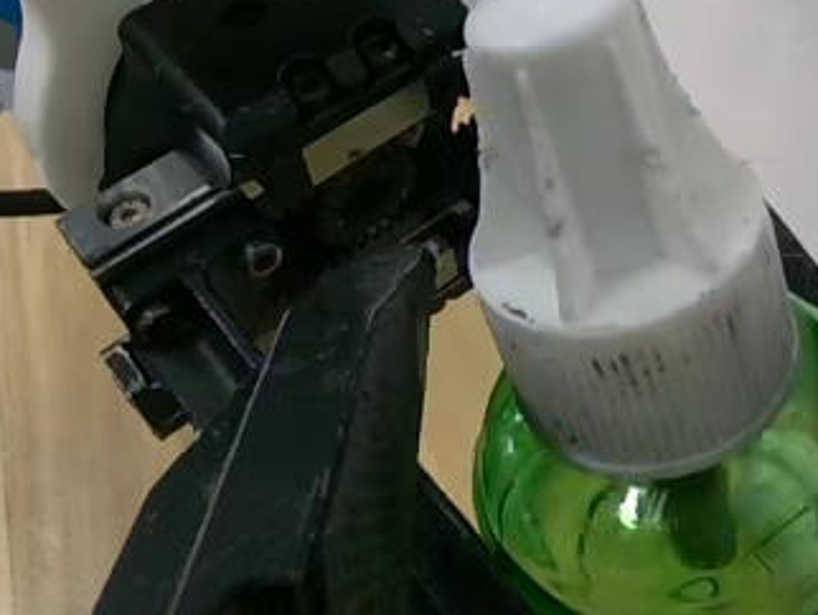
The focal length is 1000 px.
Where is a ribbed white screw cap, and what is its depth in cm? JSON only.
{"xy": [600, 229], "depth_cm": 8.5}
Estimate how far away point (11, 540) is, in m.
0.346
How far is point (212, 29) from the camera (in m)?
0.124
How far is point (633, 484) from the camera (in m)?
0.094
